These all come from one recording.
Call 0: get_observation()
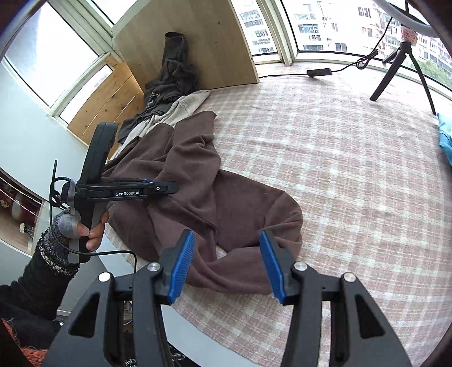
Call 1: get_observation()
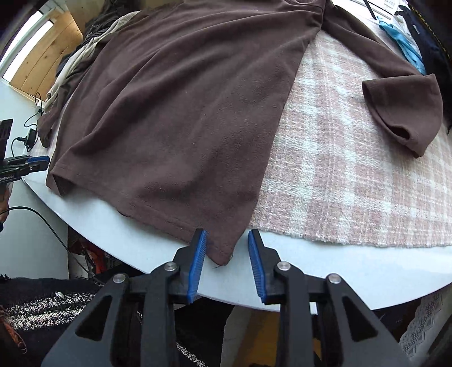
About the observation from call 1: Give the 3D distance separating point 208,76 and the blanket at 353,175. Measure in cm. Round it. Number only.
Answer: 16
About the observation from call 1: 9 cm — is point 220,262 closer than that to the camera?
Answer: No
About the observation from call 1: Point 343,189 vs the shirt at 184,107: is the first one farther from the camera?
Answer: No
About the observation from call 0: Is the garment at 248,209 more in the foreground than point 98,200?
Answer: No
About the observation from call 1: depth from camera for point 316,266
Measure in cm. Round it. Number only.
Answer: 11
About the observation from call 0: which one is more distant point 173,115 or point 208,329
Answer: point 173,115
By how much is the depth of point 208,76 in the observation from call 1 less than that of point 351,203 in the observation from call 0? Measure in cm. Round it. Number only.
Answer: 5
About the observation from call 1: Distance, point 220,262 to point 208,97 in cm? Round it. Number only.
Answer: 14
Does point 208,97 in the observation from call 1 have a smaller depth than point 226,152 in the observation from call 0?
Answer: Yes
